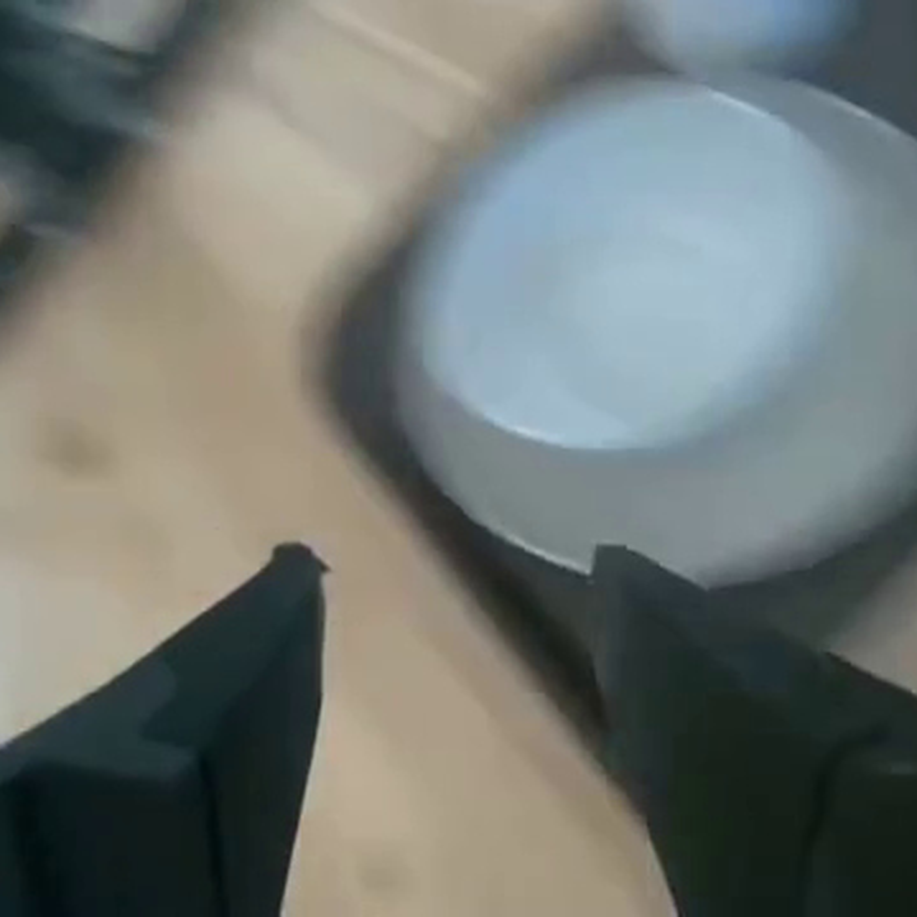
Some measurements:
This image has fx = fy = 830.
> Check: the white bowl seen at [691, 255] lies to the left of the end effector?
Nope.
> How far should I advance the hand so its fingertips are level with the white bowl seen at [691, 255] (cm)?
26.4 cm.
